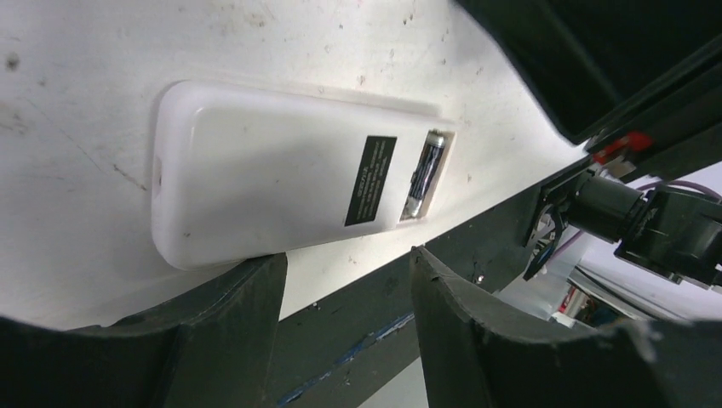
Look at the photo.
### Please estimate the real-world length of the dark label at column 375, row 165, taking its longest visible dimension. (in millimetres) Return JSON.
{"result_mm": 36}

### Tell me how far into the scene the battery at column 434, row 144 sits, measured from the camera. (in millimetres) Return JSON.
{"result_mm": 168}

